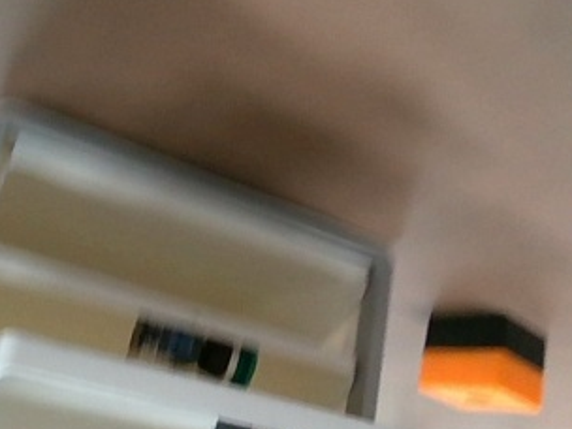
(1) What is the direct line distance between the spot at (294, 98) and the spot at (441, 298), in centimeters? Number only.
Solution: 29.1
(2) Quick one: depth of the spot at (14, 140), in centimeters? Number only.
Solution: 40.6
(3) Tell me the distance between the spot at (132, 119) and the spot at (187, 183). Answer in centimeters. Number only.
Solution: 5.9
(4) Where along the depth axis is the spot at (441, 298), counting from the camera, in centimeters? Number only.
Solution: 59.2
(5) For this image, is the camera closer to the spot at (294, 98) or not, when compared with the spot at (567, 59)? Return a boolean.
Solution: False
